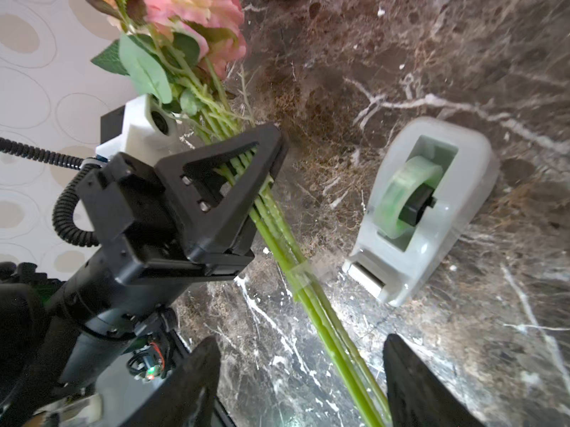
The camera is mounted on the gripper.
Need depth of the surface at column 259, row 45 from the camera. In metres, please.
The surface at column 259, row 45 sits 0.324 m from the camera.
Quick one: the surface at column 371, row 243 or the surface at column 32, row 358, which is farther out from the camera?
Checking the surface at column 32, row 358 against the surface at column 371, row 243, the farther from the camera turns out to be the surface at column 371, row 243.
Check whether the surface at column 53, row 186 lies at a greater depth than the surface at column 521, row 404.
Yes.
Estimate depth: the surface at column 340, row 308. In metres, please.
The surface at column 340, row 308 sits 0.222 m from the camera.
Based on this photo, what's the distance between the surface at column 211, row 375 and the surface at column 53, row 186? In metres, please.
A straight line from the surface at column 211, row 375 to the surface at column 53, row 186 would be 0.710 m long.
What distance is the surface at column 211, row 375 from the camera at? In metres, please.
In camera coordinates, the surface at column 211, row 375 has a depth of 0.090 m.
